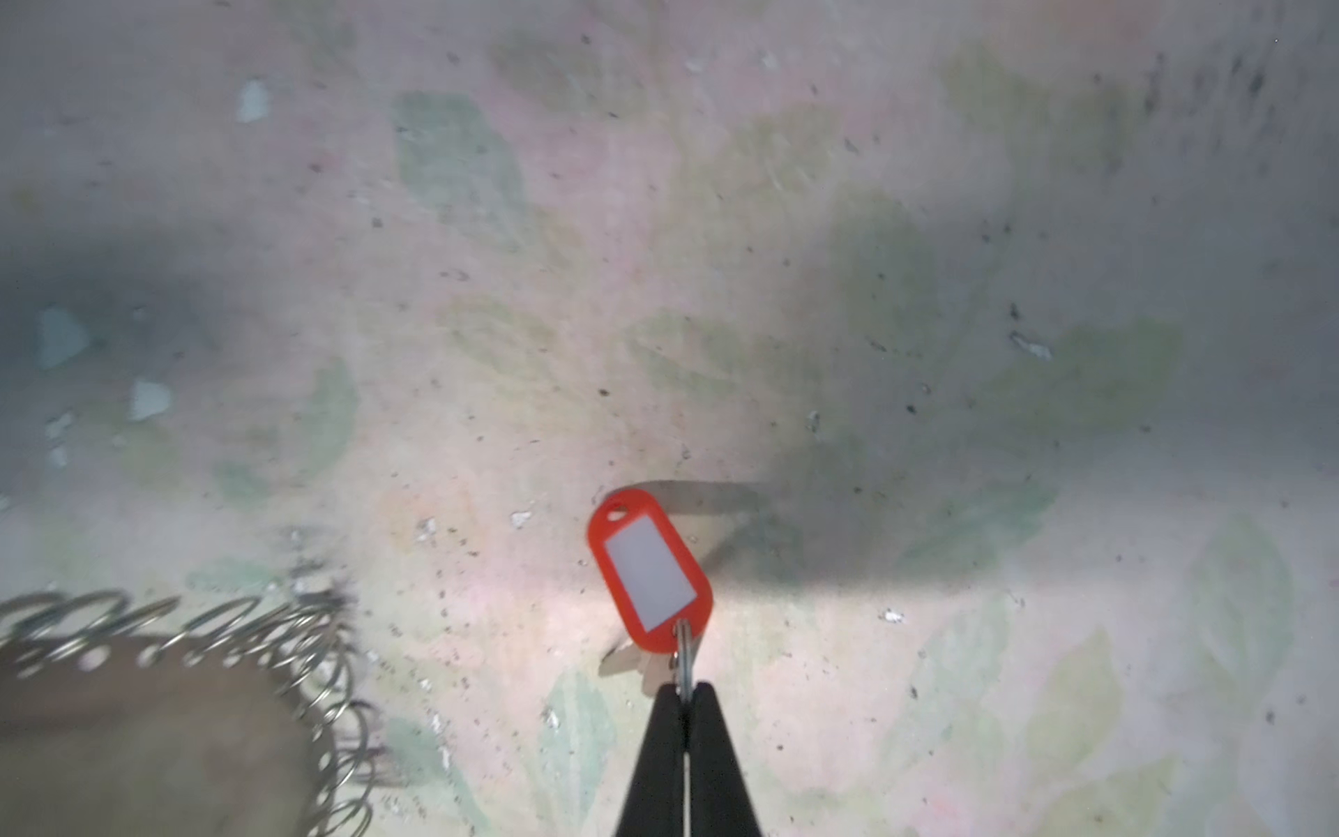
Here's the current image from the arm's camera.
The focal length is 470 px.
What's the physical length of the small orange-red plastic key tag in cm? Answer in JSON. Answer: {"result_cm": 3.7}
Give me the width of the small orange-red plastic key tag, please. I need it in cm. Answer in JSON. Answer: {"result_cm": 2.3}
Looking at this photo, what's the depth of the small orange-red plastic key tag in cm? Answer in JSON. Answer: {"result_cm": 12.3}
